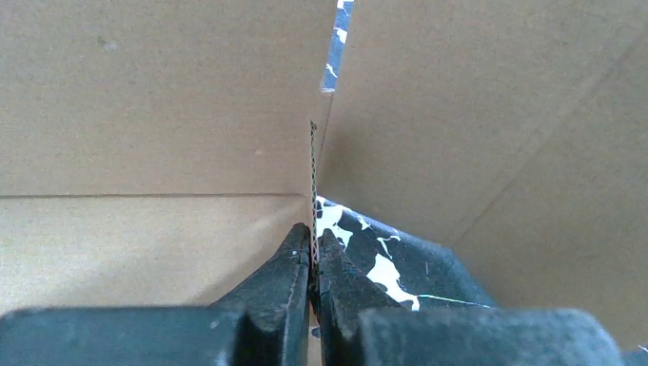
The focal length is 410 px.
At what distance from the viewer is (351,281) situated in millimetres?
96

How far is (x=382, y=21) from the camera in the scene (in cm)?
11.2

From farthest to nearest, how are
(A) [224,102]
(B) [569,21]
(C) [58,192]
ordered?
1. (C) [58,192]
2. (A) [224,102]
3. (B) [569,21]

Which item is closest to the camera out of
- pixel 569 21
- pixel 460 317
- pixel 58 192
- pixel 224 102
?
pixel 460 317

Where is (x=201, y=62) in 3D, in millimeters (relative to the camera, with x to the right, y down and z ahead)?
(-35, -35, 118)

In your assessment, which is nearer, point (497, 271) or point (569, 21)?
point (569, 21)

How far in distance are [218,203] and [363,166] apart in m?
0.06

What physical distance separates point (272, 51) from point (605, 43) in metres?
0.09

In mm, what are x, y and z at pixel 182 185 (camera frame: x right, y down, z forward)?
(-58, 1, 169)

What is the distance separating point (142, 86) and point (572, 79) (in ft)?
0.41

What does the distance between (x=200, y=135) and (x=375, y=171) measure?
0.07 m

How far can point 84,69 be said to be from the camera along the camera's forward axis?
0.12m

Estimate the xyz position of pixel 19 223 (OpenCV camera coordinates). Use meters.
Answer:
(-0.118, 0.016, 0.156)

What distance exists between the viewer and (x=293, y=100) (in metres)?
0.13

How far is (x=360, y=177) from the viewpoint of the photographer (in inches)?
6.67

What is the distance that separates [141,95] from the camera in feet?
0.41

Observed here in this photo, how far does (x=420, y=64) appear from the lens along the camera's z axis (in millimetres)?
123

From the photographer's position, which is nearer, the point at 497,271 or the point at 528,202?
the point at 528,202

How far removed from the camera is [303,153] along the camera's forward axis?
0.518 feet

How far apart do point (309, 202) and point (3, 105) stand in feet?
0.37

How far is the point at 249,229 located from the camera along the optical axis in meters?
0.17

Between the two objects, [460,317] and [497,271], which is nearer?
[460,317]

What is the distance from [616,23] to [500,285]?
0.10 metres
